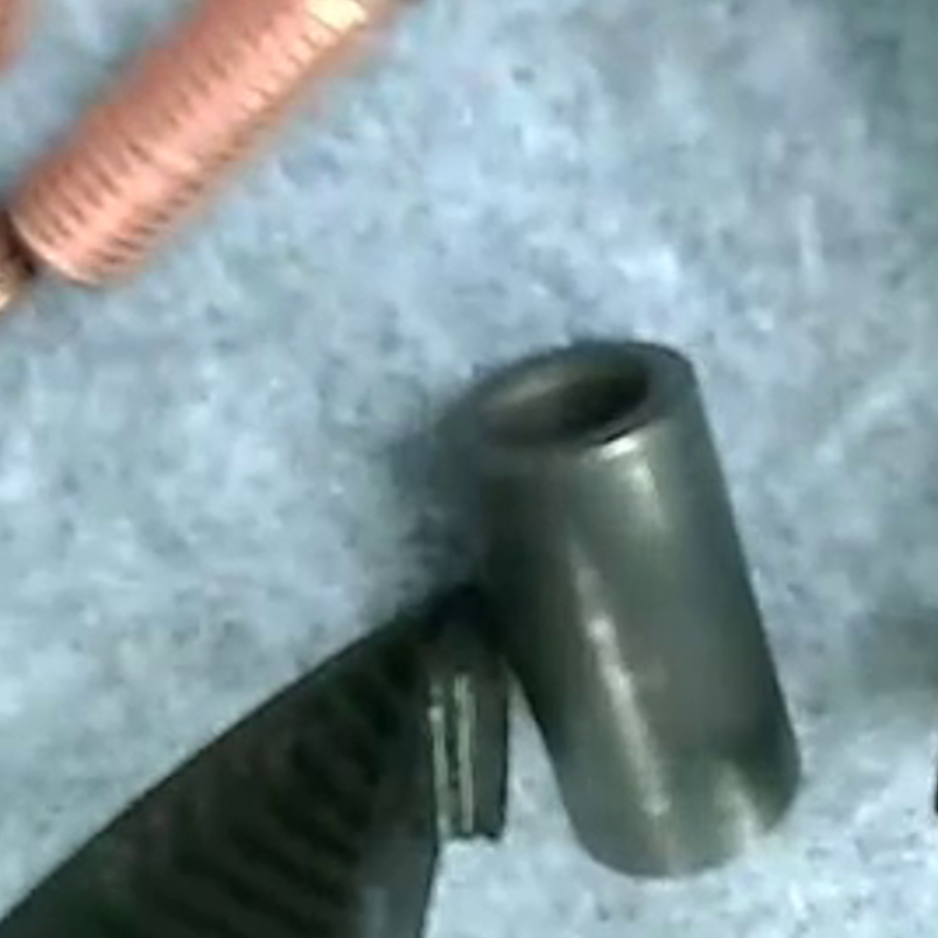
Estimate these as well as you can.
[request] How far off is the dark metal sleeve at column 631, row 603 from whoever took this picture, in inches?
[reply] About 4 inches.
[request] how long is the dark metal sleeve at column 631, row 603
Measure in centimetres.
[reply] About 4 centimetres.
